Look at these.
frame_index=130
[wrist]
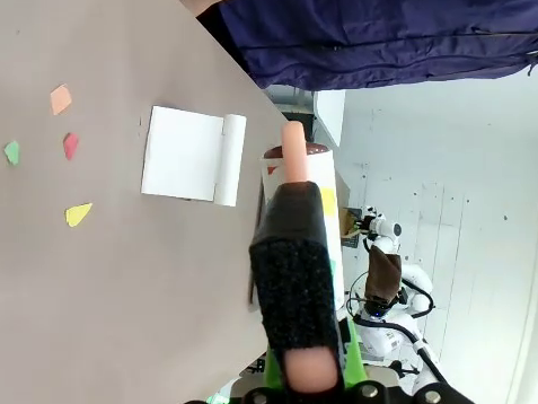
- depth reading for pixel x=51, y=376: 32.3 centimetres
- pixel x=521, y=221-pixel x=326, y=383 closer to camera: pixel x=326, y=383
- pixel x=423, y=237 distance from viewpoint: 385.0 centimetres
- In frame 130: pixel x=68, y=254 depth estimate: 34.8 centimetres
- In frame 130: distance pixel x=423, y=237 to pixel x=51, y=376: 394.0 centimetres
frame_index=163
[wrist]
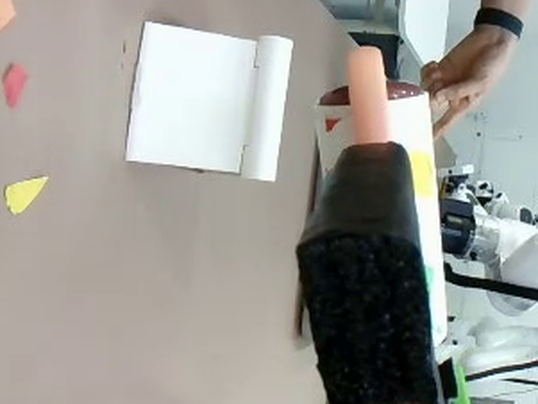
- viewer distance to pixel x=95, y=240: 44.3 centimetres
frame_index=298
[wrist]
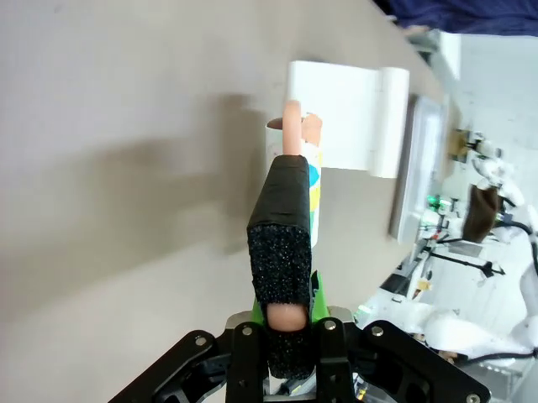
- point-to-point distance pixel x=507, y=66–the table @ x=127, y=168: 419.5 centimetres
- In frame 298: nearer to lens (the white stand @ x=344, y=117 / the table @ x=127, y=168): the table
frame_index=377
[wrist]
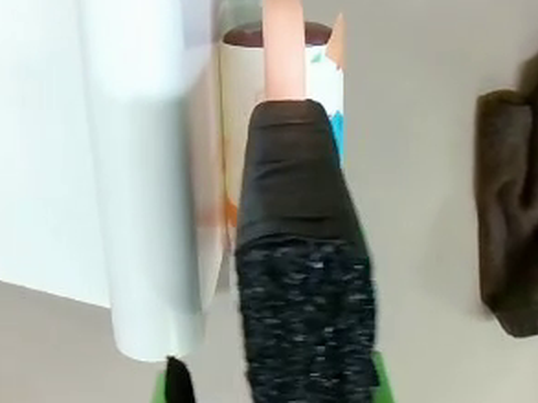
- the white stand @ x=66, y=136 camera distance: 17.8 centimetres
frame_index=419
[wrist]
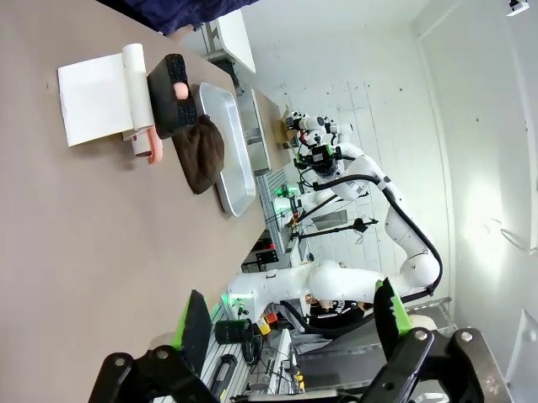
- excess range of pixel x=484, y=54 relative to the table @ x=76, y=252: 164.7 centimetres
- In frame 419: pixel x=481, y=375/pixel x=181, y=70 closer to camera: pixel x=481, y=375
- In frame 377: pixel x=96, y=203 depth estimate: 18.3 centimetres
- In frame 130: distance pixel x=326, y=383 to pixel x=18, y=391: 31.9 centimetres
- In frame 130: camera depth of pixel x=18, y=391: 28.1 centimetres
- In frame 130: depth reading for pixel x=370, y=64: 65.0 centimetres
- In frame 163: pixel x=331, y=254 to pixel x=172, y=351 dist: 49.7 centimetres
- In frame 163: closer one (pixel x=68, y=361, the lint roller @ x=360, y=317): the lint roller @ x=360, y=317
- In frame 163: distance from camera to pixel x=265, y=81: 46.8 centimetres
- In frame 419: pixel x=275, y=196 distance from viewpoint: 237.6 centimetres
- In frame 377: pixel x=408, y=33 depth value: 30.4 centimetres
